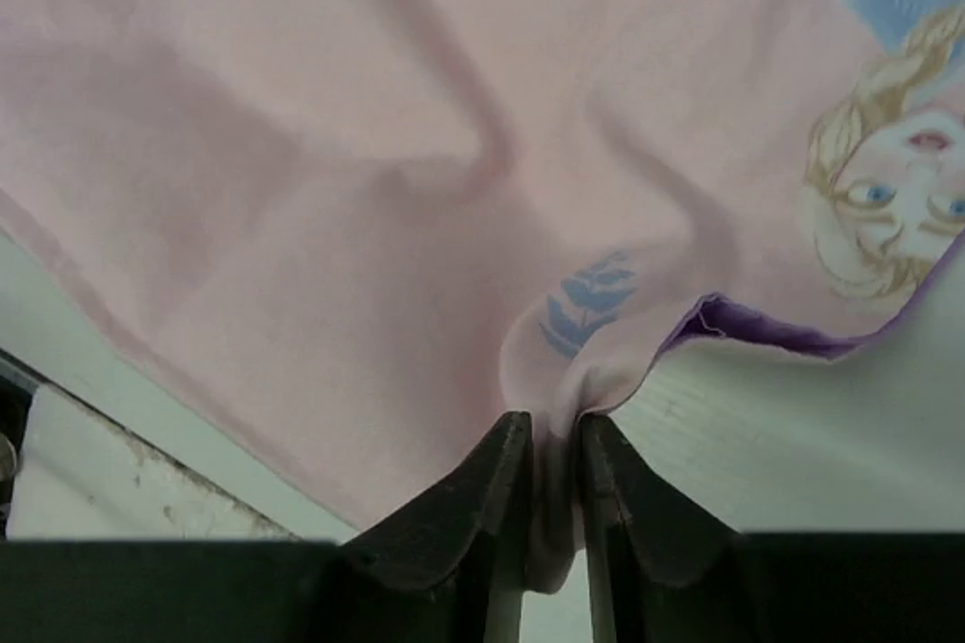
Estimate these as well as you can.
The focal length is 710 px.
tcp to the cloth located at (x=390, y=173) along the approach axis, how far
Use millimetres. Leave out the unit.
146
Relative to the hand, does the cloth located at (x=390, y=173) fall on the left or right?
left
